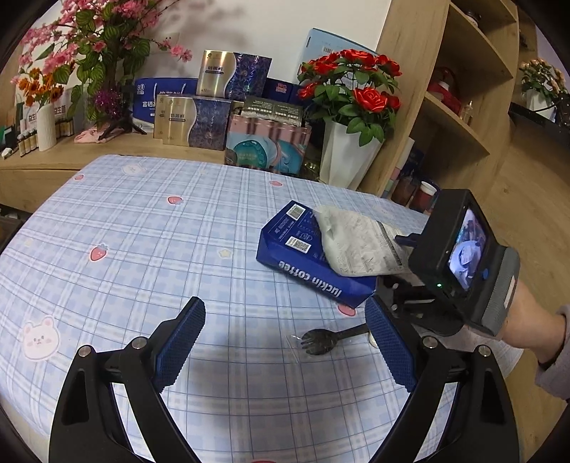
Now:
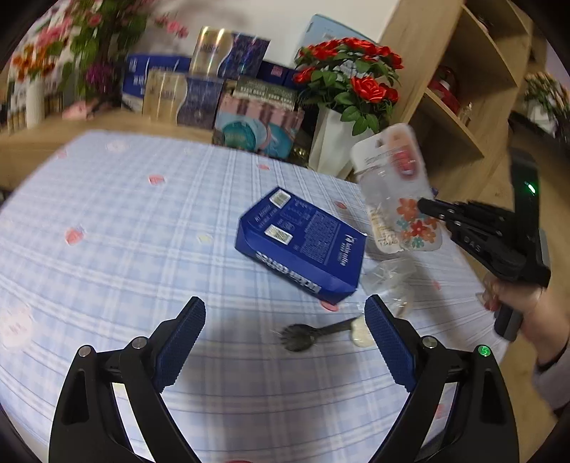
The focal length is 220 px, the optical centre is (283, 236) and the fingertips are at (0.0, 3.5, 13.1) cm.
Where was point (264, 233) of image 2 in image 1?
[285, 243]
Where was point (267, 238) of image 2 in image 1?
[287, 248]
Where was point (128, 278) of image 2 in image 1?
[153, 292]
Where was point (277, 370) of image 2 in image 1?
[299, 373]
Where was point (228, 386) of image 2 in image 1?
[251, 389]
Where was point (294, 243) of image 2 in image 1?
[313, 251]
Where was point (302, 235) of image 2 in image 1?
[320, 244]
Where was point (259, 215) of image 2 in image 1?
[278, 227]
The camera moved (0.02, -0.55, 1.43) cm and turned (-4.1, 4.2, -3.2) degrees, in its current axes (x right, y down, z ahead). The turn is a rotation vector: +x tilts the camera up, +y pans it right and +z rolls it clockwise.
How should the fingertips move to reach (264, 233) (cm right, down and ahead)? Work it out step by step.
In image 1: (285, 243)
Lens distortion: small
Without the rotation = (285, 243) rotated by (4.1, -4.2, 3.2) degrees = (269, 227)
Disparity in y = 227 - 233 = -6 px, too small to triangulate
Depth by eye ≈ 23.7 cm
Right of the camera = (x - centre x) * depth / focal length = (264 - 283) * 23.7 / 220 = -2.0 cm
Down from the camera = (y - centre y) * depth / focal length = (233 - 236) * 23.7 / 220 = -0.3 cm
Offset = (right, down, depth) - fingertips = (-2.0, -0.3, 23.7) - (0.0, 3.5, 13.1) = (-2.0, -3.8, 10.6) cm
Between the fingers? no
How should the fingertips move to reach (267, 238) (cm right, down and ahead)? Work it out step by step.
In image 1: (287, 248)
Lens distortion: small
Without the rotation = (287, 248) rotated by (4.1, -4.2, 3.2) degrees = (271, 232)
Disparity in y = 232 - 238 = -6 px, too small to triangulate
Depth by eye ≈ 23.4 cm
Right of the camera = (x - centre x) * depth / focal length = (267 - 283) * 23.4 / 220 = -1.7 cm
Down from the camera = (y - centre y) * depth / focal length = (238 - 236) * 23.4 / 220 = 0.2 cm
Offset = (right, down, depth) - fingertips = (-1.7, 0.2, 23.4) - (0.0, 3.5, 13.1) = (-1.7, -3.3, 10.3) cm
Between the fingers? no
